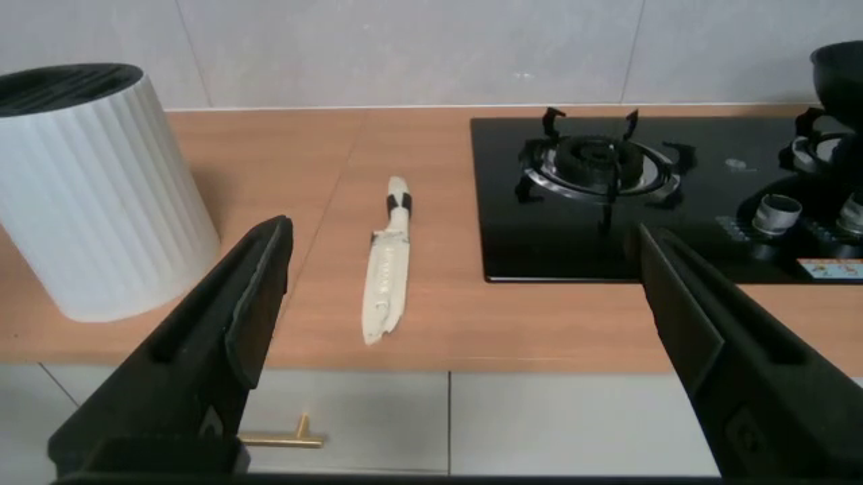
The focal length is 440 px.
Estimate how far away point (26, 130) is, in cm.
31.2
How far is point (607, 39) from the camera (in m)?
0.811
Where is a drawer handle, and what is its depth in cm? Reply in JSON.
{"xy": [277, 439], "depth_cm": 52.0}
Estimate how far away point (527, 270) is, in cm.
43.9
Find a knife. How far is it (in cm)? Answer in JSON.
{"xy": [384, 295], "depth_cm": 40.3}
